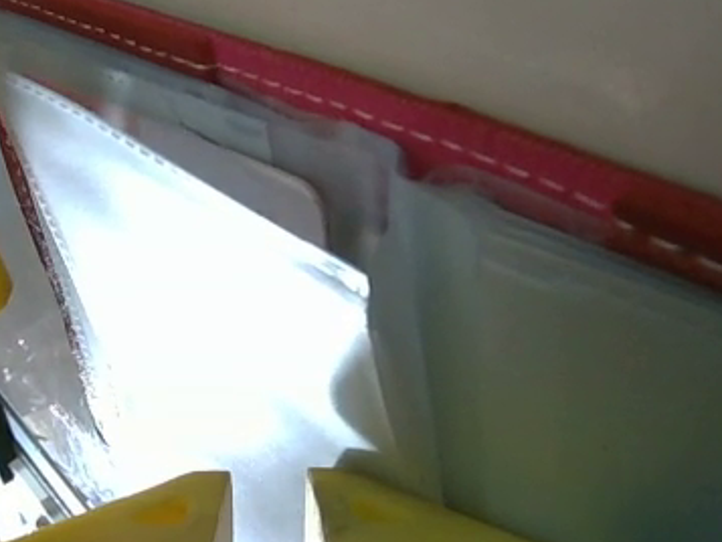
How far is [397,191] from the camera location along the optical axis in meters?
0.07

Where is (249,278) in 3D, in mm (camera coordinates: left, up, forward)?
(13, -1, 92)

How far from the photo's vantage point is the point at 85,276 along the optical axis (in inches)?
5.30

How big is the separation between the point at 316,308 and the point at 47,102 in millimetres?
56

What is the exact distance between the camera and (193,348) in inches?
4.50

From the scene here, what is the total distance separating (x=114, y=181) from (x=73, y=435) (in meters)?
0.14

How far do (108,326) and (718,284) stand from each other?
11.0 centimetres

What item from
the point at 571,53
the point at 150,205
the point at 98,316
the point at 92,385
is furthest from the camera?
the point at 92,385

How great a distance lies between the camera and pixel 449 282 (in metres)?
0.07

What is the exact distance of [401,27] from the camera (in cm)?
6.2

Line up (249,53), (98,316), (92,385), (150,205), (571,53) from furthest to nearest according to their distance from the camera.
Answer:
1. (92,385)
2. (98,316)
3. (150,205)
4. (249,53)
5. (571,53)

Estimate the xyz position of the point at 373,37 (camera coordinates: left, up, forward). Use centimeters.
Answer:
(-0.1, 1.9, 6.5)

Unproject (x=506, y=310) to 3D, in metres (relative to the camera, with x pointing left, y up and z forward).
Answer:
(-0.011, -0.003, 0.066)

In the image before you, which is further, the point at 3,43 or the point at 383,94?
the point at 3,43

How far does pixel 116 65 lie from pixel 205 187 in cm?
1.9

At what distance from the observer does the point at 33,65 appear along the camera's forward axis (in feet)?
0.36

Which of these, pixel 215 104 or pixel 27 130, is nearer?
pixel 215 104

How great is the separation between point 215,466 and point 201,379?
0.02m

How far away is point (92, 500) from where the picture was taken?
253mm

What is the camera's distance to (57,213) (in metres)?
0.13

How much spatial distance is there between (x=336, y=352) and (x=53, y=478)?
0.24 metres

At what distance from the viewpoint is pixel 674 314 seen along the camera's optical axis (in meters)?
0.06
